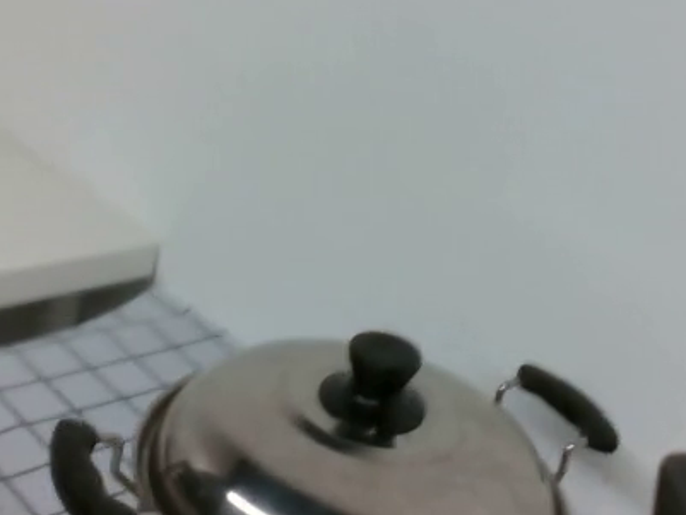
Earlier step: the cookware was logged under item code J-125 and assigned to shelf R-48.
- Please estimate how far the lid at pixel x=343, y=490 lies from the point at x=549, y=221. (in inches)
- 10.6 inches
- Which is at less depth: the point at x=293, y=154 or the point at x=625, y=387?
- the point at x=625, y=387
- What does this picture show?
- It shows a slightly blurry view of a lidded metal pot with black handles against a pale wall.
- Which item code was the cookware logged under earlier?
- J-125
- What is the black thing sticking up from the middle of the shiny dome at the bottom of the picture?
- A lid knob
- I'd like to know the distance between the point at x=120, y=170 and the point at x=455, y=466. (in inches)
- 23.8 inches
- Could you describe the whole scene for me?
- A shiny metal pot with a domed lid and dark handles sits at the bottom of the view, in front of a plain pale wall. To the left is a white surface marked with a dark grid, and above it a pale, blocky object with a dark underside. Part of another dark object shows at the lower right edge.
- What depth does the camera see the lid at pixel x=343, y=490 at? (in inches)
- 18.5 inches
